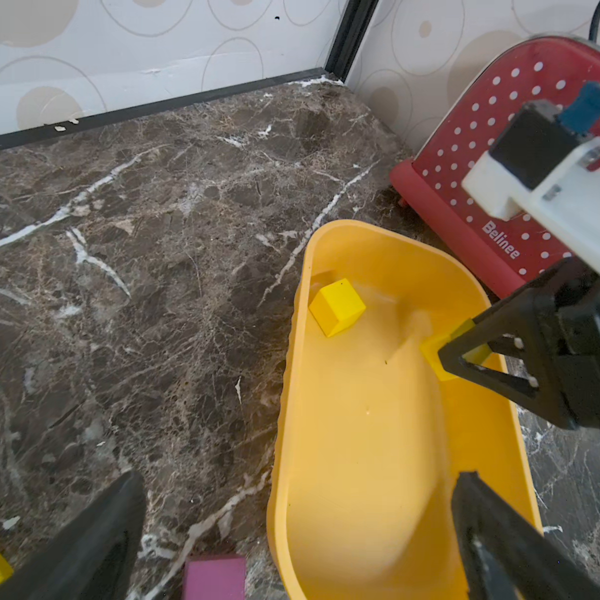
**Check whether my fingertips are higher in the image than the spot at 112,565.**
Yes.

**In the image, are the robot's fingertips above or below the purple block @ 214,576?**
The robot's fingertips appear above the purple block @ 214,576 in the image.

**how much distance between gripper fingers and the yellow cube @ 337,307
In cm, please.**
Estimated at 18.2 centimetres.

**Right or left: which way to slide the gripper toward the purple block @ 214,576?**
The purple block @ 214,576? left.

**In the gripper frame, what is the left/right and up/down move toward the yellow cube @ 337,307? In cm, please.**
You'd move 3.1 centimetres right and 3.9 centimetres down.

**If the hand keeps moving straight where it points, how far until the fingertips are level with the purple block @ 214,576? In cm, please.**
Around 2.9 centimetres forward.

